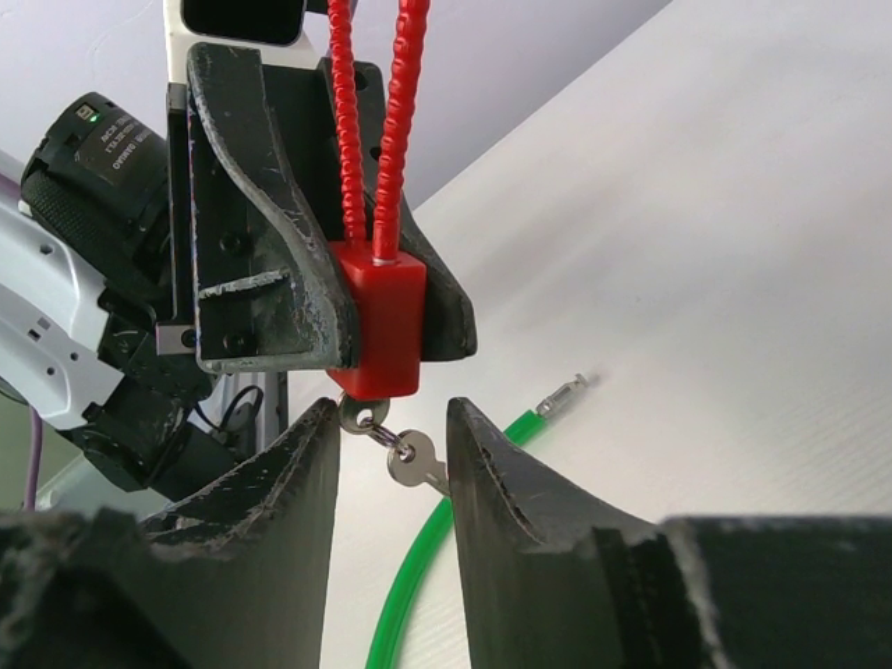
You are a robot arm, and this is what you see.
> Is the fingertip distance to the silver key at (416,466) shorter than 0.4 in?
no
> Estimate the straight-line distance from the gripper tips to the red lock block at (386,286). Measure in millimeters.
36 mm
